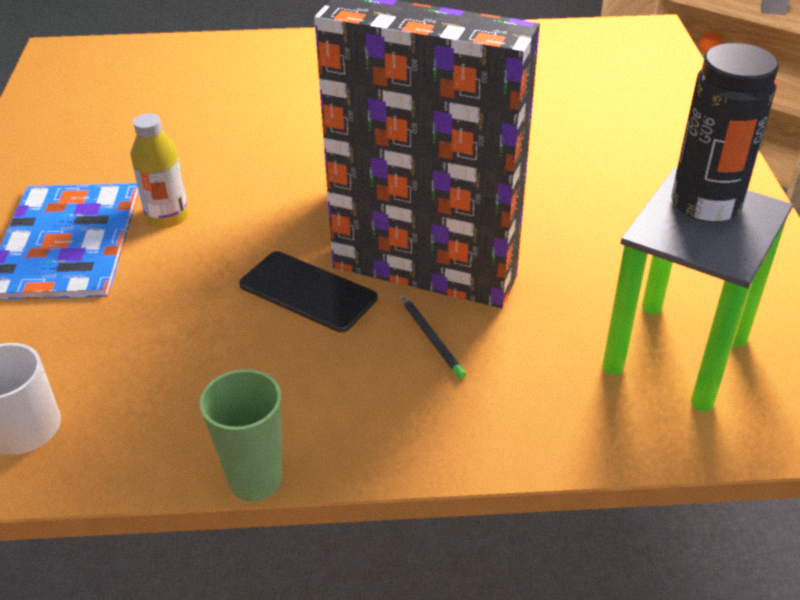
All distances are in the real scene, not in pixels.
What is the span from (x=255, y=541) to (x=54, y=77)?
2.934 ft

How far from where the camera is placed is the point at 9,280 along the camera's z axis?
1.07 m

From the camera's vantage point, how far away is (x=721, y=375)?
2.961 ft

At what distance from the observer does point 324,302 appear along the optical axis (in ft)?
3.43

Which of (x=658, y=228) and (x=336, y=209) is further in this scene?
(x=336, y=209)

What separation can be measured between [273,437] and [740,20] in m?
2.31

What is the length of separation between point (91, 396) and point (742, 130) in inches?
25.84

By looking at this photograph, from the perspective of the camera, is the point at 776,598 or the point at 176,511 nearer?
the point at 176,511

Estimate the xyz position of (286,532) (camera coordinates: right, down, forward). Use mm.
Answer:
(-213, 437, 1809)

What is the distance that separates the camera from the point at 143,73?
4.740 feet

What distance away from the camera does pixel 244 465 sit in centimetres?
81.7

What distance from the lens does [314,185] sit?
1.22 meters

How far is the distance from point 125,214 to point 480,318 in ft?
1.49

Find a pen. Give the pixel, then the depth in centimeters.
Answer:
(434,339), 99.9 centimeters

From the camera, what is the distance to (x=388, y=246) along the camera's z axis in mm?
1047

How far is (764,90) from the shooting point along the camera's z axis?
31.16 inches

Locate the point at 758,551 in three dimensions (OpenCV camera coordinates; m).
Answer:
(0.658, 0.461, 1.767)

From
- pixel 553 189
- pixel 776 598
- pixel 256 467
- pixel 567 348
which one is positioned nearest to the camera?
pixel 256 467

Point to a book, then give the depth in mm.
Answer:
(66,241), 1125 mm
